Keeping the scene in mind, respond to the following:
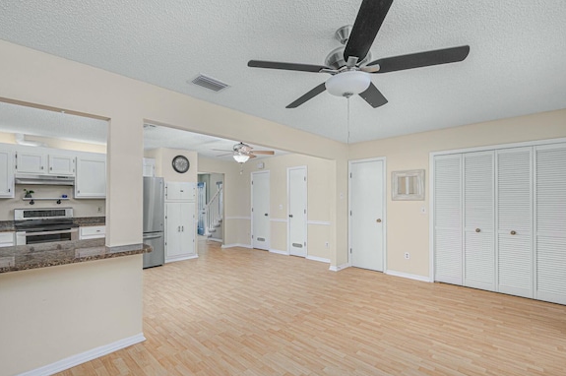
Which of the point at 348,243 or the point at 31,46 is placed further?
the point at 348,243

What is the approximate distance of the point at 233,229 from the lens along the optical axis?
310 inches

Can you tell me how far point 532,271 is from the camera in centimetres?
368

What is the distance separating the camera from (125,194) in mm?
2470

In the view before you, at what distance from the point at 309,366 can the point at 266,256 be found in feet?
14.4

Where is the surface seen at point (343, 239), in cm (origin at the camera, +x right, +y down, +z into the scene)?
(121, 105, 539)

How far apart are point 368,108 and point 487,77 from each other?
3.88ft

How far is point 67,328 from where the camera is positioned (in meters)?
2.14

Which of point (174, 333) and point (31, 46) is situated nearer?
point (31, 46)

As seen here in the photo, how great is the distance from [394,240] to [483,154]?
6.37 feet

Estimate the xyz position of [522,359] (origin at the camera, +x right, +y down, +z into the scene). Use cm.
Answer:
(205, 148, 231)

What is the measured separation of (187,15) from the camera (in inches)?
66.4

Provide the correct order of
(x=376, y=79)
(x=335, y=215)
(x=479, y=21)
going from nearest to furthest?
(x=479, y=21) → (x=376, y=79) → (x=335, y=215)

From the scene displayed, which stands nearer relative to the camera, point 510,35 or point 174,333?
point 510,35

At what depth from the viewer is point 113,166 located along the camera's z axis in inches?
94.6

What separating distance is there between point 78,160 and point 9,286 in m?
3.80

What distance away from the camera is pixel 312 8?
5.35 feet

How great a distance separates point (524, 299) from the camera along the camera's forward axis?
3680 mm

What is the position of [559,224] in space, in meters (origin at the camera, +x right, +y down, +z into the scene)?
(3.58, 0.48, 3.53)

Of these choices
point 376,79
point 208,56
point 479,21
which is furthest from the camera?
point 376,79

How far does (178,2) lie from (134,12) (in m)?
0.31

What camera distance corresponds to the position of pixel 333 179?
5.33 meters

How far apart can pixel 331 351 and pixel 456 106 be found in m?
3.17
